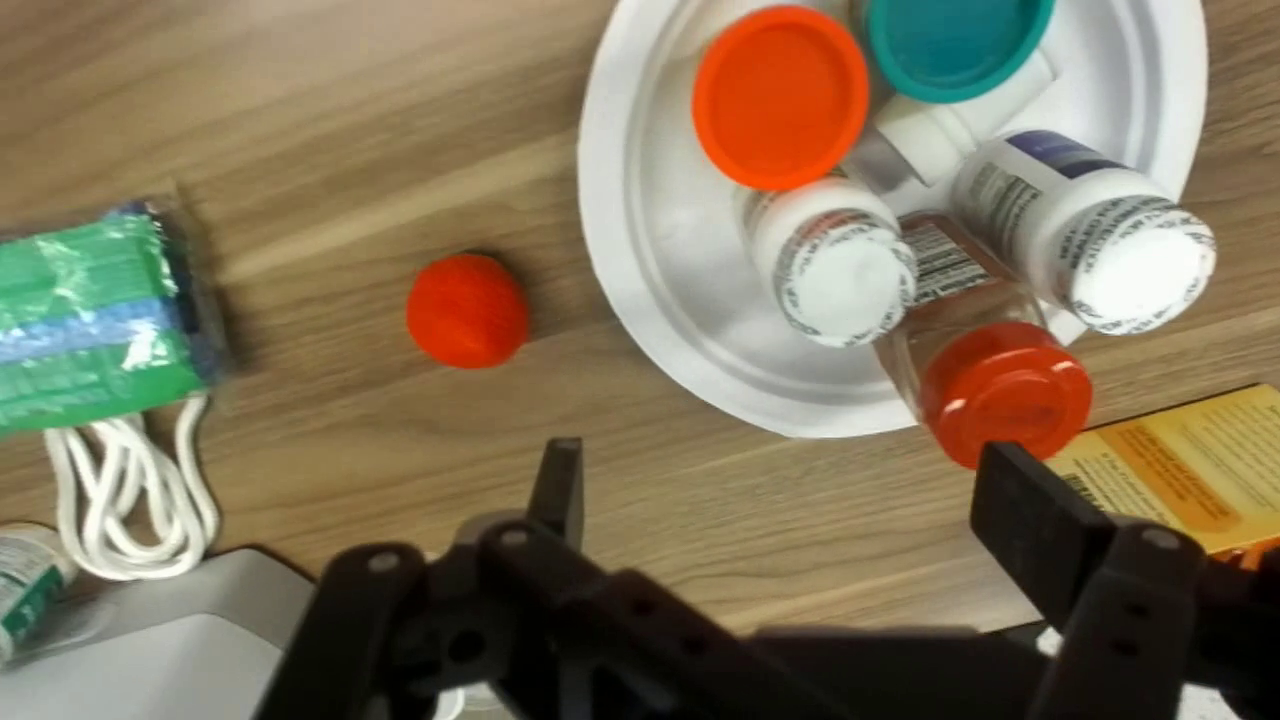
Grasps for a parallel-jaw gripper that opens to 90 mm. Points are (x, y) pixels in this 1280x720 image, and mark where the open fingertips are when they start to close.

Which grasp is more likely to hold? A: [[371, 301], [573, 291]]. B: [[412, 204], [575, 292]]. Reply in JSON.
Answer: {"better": "A", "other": "slips"}

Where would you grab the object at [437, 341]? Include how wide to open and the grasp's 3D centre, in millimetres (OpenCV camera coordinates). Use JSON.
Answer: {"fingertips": [[392, 264], [557, 329]], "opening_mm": 67, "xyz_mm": [-64, -26, 285]}

